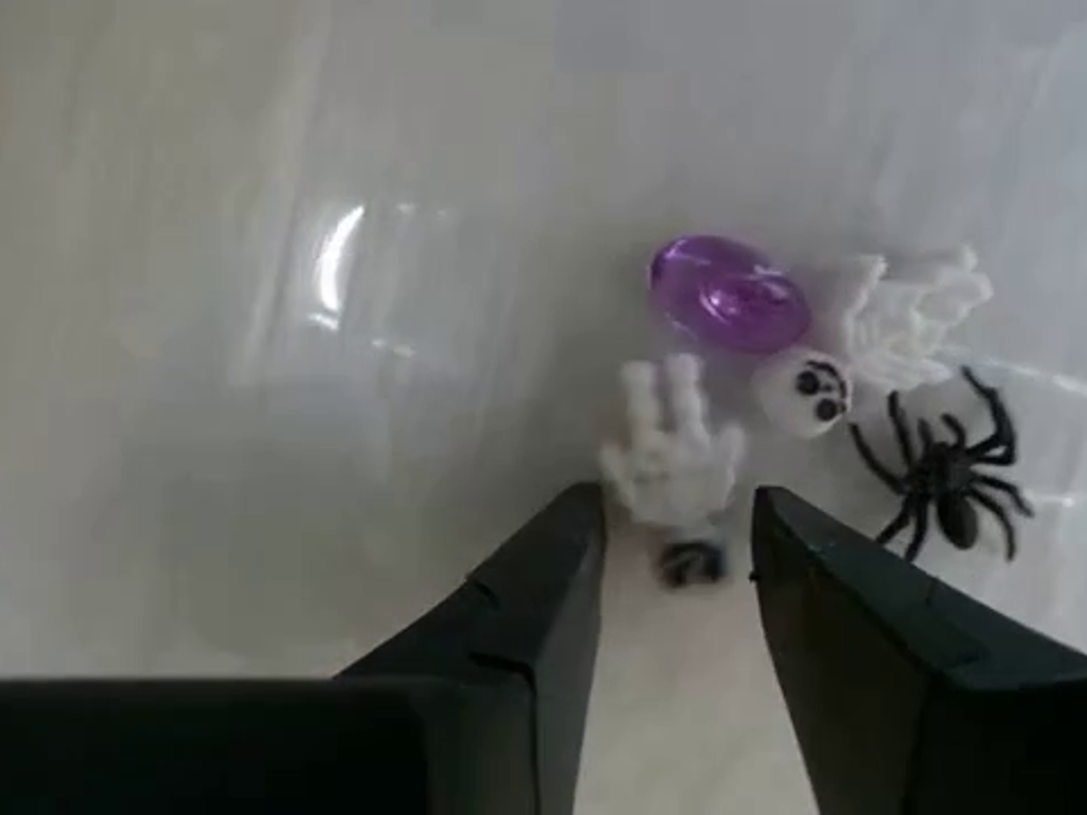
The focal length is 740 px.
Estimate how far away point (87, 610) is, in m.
0.099
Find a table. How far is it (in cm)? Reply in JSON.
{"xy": [173, 453], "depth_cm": 9.8}
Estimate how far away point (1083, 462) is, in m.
0.115
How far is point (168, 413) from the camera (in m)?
0.097
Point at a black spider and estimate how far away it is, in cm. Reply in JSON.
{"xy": [938, 481], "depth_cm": 10.9}
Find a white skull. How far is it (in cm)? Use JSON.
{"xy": [814, 388], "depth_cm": 9.8}
